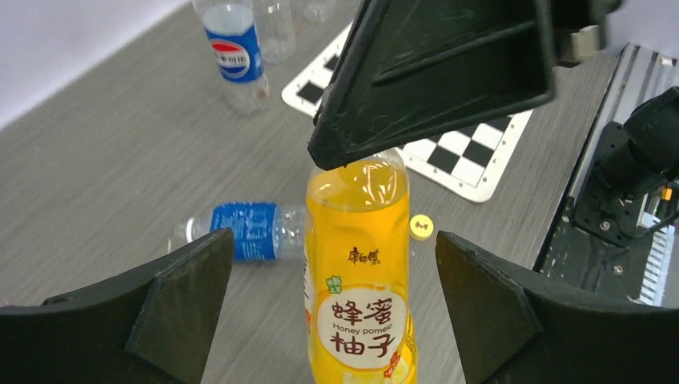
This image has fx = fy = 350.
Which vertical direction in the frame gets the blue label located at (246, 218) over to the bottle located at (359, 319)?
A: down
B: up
A
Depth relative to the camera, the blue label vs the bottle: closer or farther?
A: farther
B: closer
A
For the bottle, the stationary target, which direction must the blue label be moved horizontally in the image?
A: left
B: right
B
